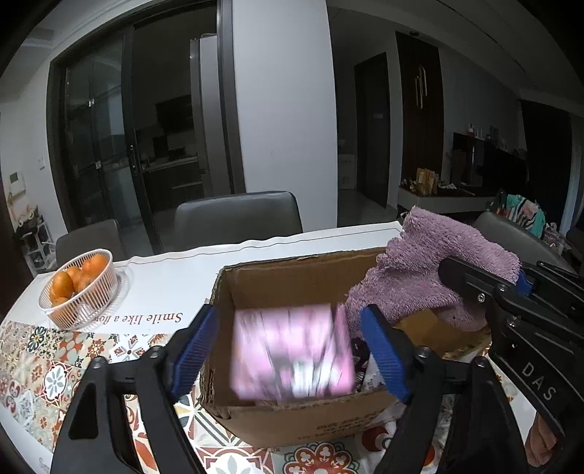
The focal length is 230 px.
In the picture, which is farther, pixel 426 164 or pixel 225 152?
pixel 426 164

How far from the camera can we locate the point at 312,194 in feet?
4.585

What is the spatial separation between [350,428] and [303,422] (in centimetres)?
7.9

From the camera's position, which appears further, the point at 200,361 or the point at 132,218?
the point at 132,218

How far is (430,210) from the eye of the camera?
201.0cm

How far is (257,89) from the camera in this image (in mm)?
1030

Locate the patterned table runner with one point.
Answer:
(47, 365)

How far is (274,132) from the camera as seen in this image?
1.175 m

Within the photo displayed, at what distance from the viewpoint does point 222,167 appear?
133.2cm

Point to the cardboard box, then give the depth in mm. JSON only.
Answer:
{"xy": [299, 277], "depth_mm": 230}

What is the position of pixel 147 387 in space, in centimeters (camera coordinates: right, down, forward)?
(-4.5, 4.4, 5.0)

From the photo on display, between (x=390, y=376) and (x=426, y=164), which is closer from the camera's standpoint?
(x=390, y=376)

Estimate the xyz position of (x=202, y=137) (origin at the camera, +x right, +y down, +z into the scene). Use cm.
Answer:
(-58.5, -74.5, 130.3)

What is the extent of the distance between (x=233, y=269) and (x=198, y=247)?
16.87 inches

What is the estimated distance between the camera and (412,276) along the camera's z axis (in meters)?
0.122

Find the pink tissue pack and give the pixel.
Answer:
(292,357)

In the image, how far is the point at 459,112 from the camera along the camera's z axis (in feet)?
6.049

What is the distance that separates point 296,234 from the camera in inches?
24.38

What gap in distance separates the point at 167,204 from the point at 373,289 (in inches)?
138.12

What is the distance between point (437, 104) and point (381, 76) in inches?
29.88
